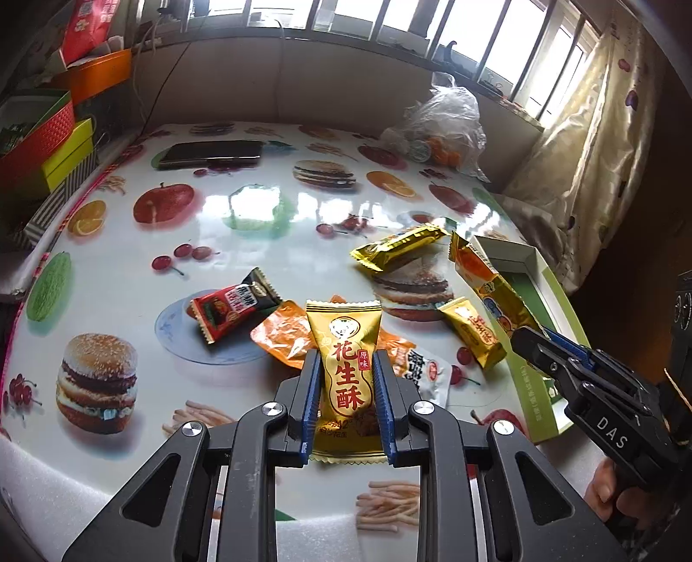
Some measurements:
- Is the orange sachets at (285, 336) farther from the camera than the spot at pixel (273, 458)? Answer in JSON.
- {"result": true}
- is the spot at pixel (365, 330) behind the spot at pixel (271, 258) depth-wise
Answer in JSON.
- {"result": false}
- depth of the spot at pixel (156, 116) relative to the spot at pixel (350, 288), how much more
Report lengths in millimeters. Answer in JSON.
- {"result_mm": 130}
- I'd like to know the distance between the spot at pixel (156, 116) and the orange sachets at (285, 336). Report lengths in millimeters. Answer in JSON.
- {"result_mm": 583}
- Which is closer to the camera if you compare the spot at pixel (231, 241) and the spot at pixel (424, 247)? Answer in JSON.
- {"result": "spot at pixel (231, 241)"}
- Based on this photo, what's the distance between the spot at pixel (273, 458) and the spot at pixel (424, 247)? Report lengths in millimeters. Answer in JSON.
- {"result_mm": 290}
